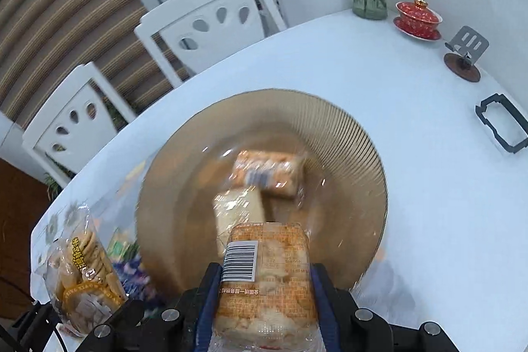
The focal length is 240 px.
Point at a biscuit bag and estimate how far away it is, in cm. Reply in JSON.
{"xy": [265, 312], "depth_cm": 9.2}
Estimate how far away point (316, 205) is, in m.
0.269
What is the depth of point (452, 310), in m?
0.186
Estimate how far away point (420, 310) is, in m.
0.200
